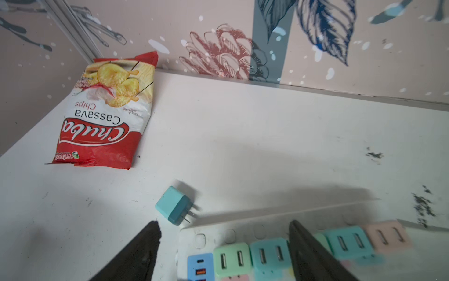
gripper to the plug: go left or go right?
Left
In a straight line, how far is the strip from the fingertips?
108 mm
Would the plug remain out ahead of the end effector after it moves 80 mm forward?
Yes
